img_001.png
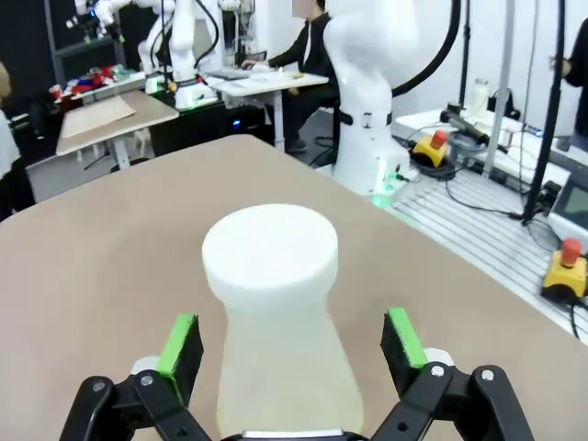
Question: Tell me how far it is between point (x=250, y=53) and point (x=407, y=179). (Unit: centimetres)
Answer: 397.6 cm

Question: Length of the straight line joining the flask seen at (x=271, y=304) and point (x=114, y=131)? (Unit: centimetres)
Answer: 151.8 cm

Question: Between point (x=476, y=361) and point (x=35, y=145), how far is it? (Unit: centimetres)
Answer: 485.1 cm

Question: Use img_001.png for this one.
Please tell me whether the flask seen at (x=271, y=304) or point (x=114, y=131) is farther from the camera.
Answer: point (x=114, y=131)

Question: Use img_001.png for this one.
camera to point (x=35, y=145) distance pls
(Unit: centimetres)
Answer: 333.4 cm

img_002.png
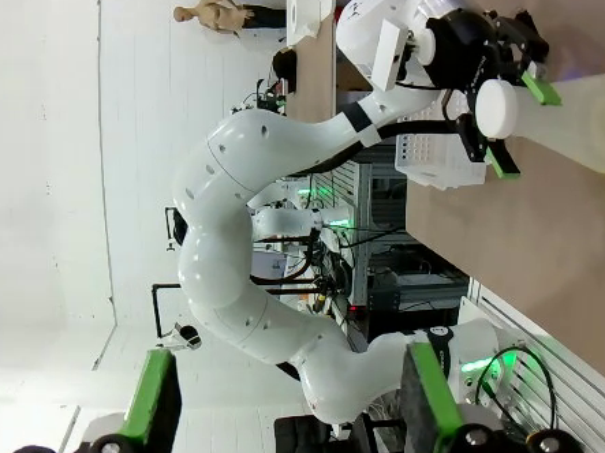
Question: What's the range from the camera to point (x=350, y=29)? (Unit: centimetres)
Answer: 53.6 cm

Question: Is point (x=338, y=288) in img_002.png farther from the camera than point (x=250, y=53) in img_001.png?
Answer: no

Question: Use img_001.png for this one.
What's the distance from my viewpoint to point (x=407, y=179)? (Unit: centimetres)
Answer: 70.4 cm

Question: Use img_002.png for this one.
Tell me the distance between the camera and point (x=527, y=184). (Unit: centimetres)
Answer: 62.1 cm

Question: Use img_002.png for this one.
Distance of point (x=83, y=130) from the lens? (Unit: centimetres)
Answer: 406.8 cm

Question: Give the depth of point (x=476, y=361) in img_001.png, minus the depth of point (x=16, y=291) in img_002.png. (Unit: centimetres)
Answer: -398.6 cm

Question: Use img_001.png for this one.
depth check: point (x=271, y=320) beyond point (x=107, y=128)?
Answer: no

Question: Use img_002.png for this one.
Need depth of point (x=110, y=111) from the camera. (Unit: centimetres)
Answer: 409.6 cm

